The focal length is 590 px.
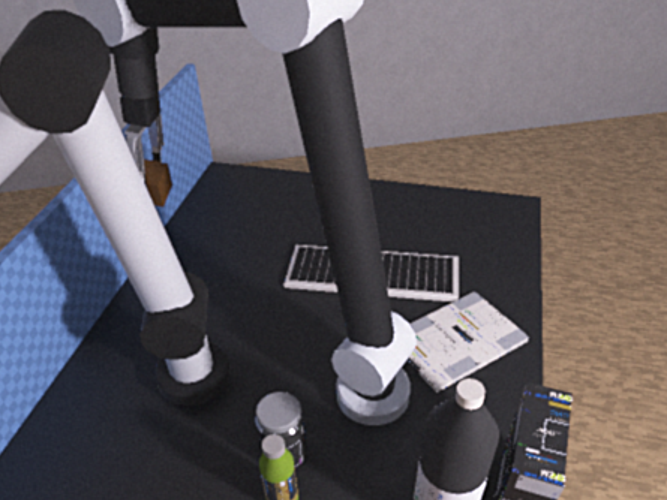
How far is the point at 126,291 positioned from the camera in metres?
1.247

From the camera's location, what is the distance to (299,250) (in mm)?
1312

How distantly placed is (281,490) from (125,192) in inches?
18.11

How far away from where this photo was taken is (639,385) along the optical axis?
2.095 metres

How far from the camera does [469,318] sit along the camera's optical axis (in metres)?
1.150

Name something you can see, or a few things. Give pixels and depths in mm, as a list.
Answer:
- book [460, 340]: 1105 mm
- box [531, 467]: 699 mm
- keyboard [399, 268]: 1262 mm

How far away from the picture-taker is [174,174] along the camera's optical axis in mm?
1448

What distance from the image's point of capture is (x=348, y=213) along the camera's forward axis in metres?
0.768

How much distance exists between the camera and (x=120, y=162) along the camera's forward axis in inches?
29.70

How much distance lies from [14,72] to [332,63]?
337mm

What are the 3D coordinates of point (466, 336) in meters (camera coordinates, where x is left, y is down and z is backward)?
(-0.252, 0.165, -1.113)

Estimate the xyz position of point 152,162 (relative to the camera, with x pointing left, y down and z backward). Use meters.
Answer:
(0.315, -0.149, -1.043)

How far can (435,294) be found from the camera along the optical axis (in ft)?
3.932
